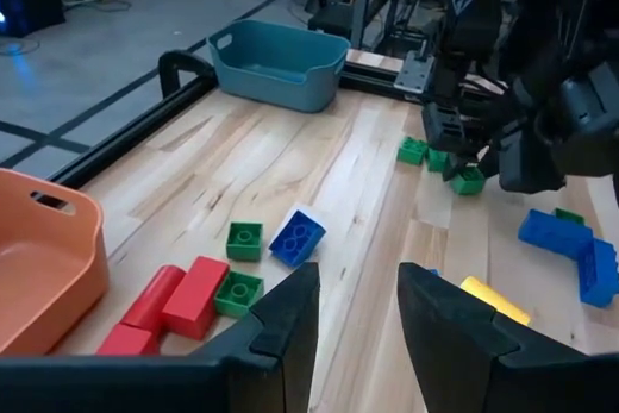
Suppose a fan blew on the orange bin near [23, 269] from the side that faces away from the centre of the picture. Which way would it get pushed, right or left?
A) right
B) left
A)
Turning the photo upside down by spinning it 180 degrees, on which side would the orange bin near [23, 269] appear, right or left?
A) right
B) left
A)
